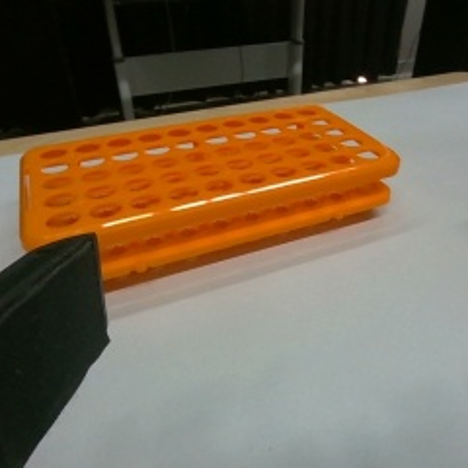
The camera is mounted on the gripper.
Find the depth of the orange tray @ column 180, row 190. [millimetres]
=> About 263 millimetres.
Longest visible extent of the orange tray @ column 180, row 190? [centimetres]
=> About 23.9 centimetres.
